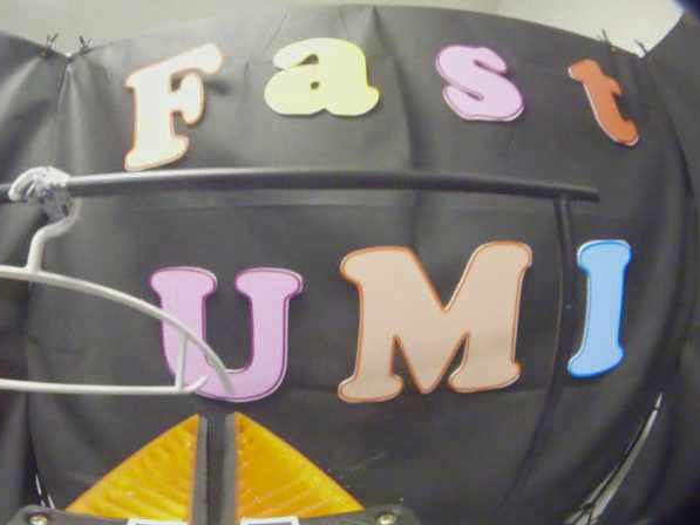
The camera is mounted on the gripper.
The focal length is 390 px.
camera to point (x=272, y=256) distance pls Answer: 654 mm
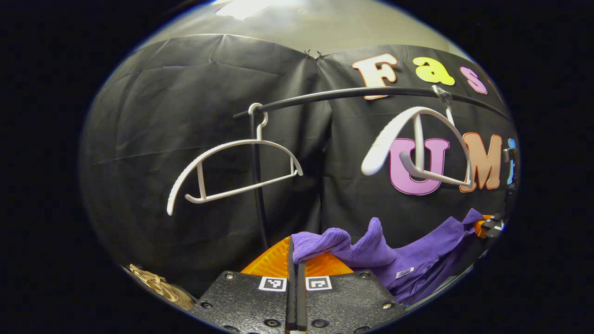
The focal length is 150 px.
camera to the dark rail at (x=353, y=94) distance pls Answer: 186 mm
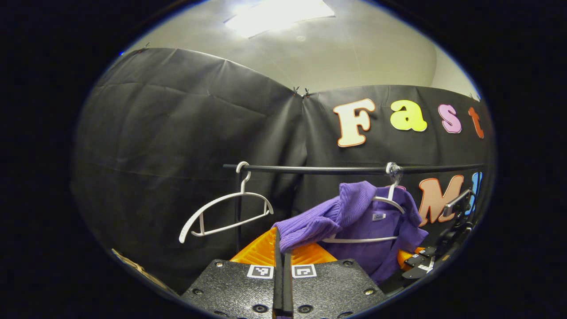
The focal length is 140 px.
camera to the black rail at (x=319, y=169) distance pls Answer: 274 mm
